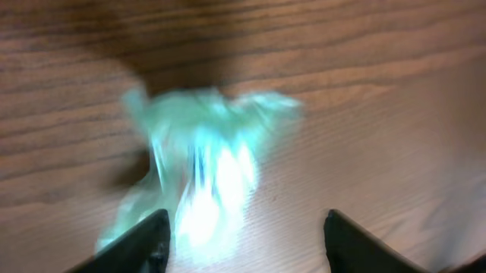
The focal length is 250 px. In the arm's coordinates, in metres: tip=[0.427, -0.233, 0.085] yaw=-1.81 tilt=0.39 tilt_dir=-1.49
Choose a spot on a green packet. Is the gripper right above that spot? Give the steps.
Green packet: at (213, 133)
Going straight down, the gripper lands at: (197, 146)
Gap right in the image ≈ 0.011 m
Gap up in the image ≈ 0.008 m
Image right, in the arm's axes = (cos(yaw), sin(yaw)) = (cos(-1.81), sin(-1.81)) = (-0.237, -0.972)
Image up, in the arm's axes = (-sin(yaw), cos(yaw)) = (0.972, -0.237)
Move = gap right × image right + gap up × image up = 0.011 × (-0.237, -0.972) + 0.008 × (0.972, -0.237) = (0.005, -0.013) m
Goal = tip + move = (0.427, -0.233) + (0.005, -0.013) = (0.432, -0.246) m
Length of the move = √(0.005² + (-0.013)²) = 0.014 m
Lined up (within 0.02 m)? 0.014 < 0.02, so yes
